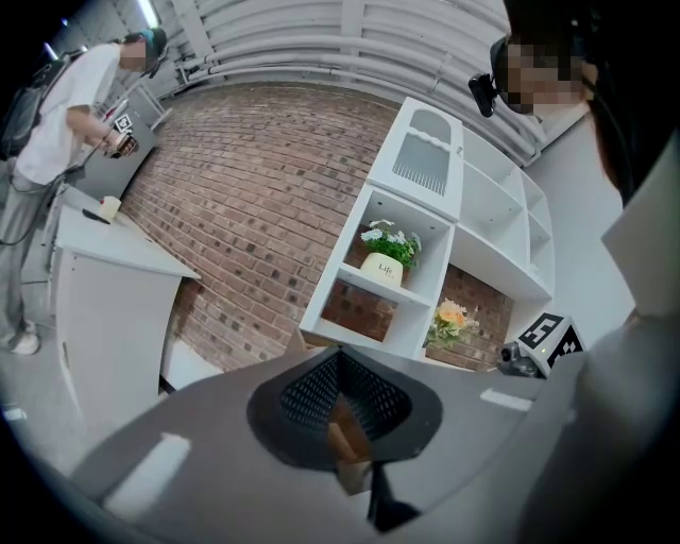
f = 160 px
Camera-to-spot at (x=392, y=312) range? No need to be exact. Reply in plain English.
The camera sees the spot at (x=392, y=312) at a depth of 0.67 metres.

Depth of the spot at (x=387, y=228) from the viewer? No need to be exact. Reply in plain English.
The depth of the spot at (x=387, y=228) is 0.44 metres.

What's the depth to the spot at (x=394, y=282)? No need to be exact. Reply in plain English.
The distance from the camera to the spot at (x=394, y=282) is 0.42 metres.

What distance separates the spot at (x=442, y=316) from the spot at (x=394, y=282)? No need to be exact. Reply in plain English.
Going straight from the spot at (x=442, y=316) to the spot at (x=394, y=282) covers 0.18 metres.

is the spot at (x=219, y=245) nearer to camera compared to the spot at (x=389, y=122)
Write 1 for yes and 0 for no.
1

